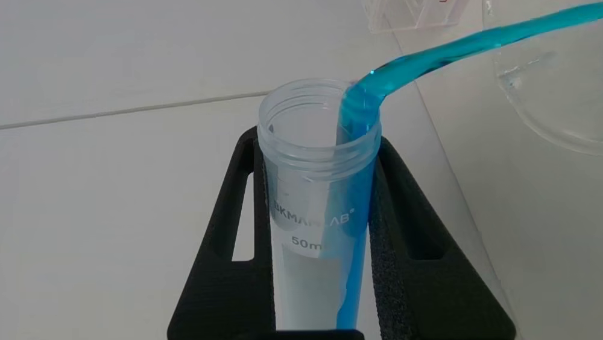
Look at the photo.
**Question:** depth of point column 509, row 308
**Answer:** 0.339 m.

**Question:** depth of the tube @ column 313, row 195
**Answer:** 0.107 m.

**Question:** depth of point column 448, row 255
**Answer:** 0.080 m.

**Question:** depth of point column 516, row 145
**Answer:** 0.309 m.

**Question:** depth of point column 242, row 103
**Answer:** 0.404 m.

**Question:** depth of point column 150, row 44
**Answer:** 0.435 m.

